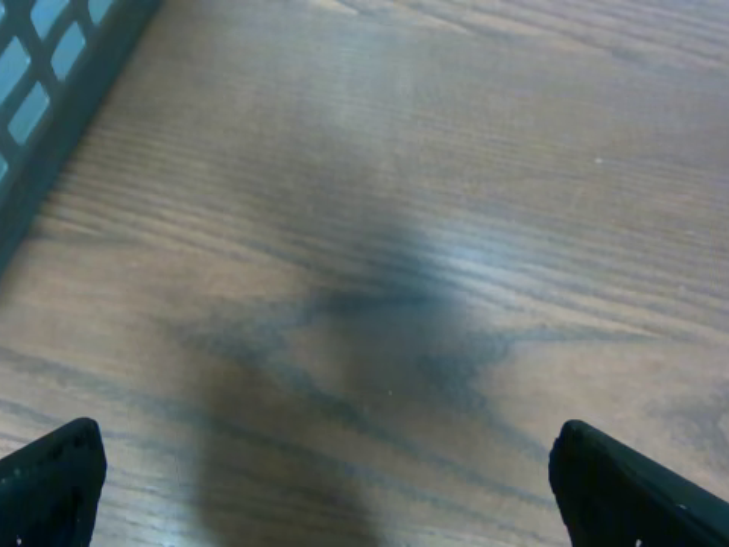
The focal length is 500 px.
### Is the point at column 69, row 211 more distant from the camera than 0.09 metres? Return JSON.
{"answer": true}

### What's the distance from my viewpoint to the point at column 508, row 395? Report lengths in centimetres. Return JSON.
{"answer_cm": 22.6}

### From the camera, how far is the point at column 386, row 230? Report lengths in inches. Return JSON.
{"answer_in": 9.9}

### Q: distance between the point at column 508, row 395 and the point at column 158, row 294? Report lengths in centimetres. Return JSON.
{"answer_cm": 16.6}

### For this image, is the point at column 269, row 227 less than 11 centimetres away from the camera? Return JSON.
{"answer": false}

